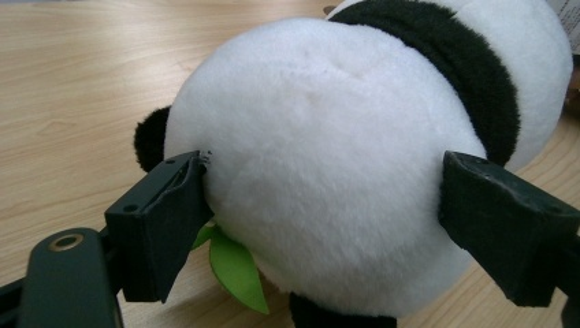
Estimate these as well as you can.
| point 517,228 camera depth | 2.4 in |
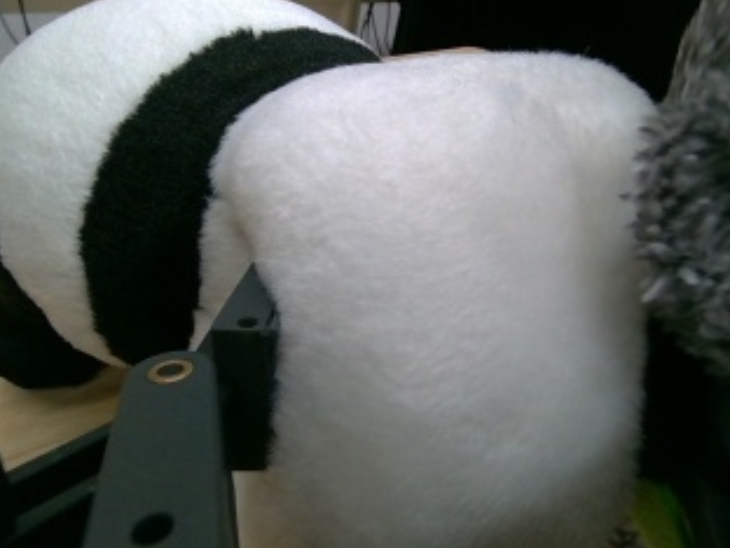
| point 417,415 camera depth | 2.6 in |
